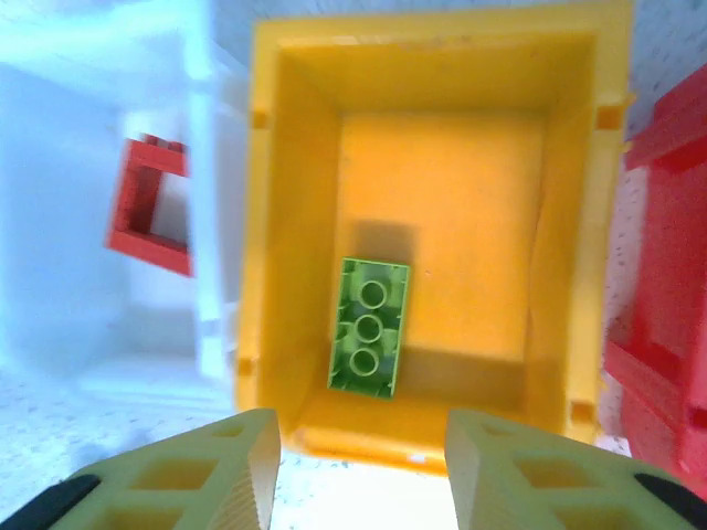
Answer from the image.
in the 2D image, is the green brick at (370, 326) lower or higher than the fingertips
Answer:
Higher.
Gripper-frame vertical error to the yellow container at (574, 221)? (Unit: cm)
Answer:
Up: 2.6 cm.
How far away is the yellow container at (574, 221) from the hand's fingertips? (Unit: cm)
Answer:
~9.4 cm.
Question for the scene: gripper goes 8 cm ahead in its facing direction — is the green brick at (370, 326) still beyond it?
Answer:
Yep.
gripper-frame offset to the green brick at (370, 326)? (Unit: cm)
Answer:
Right: 0.5 cm, down: 4.1 cm, forward: 10.2 cm.
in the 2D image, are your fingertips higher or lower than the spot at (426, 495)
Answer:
Higher.
